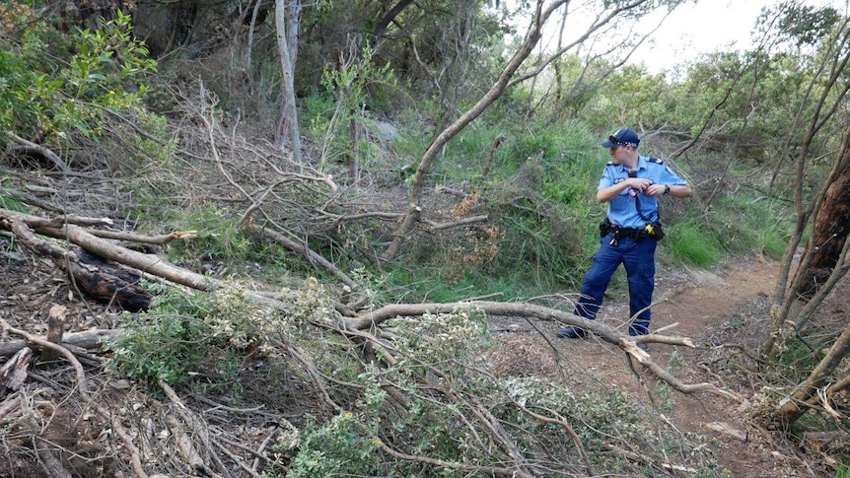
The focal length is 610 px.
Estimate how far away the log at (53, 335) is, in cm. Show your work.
Edges: (59, 304), (48, 359)
Physical size ~ 25.9 cm
Size in the image = sqrt((59 - 48)**2 + (359 - 304)**2) = 56 px
Depth = focal length * physical size / size in the image = 610 * 25.9 / 56 = 282.1 cm
